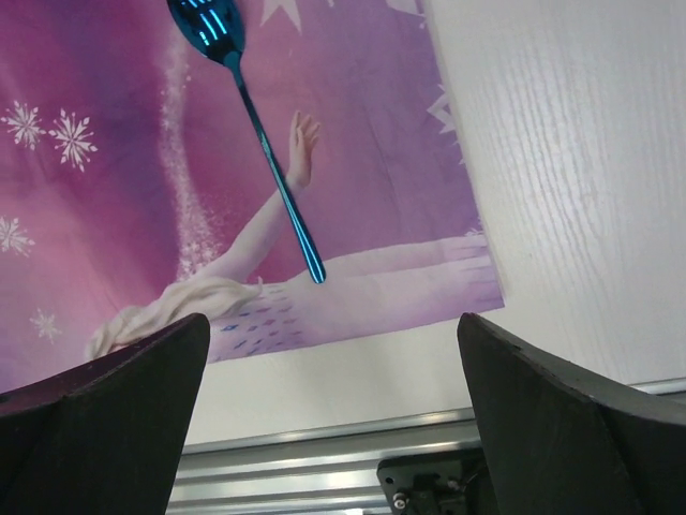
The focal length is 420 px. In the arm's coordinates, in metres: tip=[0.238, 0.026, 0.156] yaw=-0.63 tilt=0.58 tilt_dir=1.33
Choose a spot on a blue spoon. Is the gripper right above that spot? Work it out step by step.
Blue spoon: pixel (210, 24)
Where the gripper would land: (386, 221)
Gap right in the image ≈ -0.103 m
Gap up in the image ≈ 0.116 m
Image right, in the arm's axes = (cos(yaw), sin(yaw)) = (cos(-0.63), sin(-0.63)) = (0.808, -0.589)
Image up, in the arm's axes = (-sin(yaw), cos(yaw)) = (0.589, 0.808)
Move = gap right × image right + gap up × image up = -0.103 × (0.808, -0.589) + 0.116 × (0.589, 0.808) = (-0.015, 0.154) m
Goal = tip + move = (0.238, 0.026) + (-0.015, 0.154) = (0.223, 0.180) m
Distance to move = √((-0.015)² + 0.154²) = 0.155 m
Lined up (within 0.02 m)? 0.155 ≥ 0.02, so no
